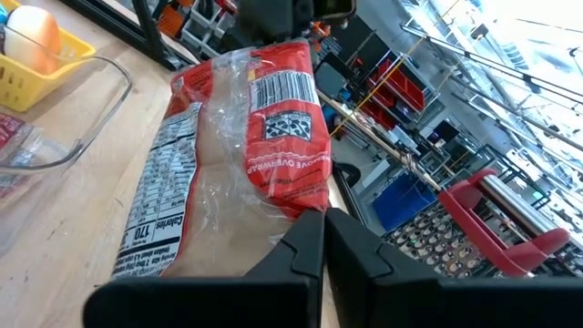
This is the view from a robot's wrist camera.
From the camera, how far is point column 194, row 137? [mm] about 152 millimetres
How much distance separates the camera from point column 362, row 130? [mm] about 2455 millimetres
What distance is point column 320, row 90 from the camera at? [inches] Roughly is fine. about 90 inches
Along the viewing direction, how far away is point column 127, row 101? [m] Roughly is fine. about 0.42 metres
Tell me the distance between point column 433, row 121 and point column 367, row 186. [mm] about 2216 millimetres
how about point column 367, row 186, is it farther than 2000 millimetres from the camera yes
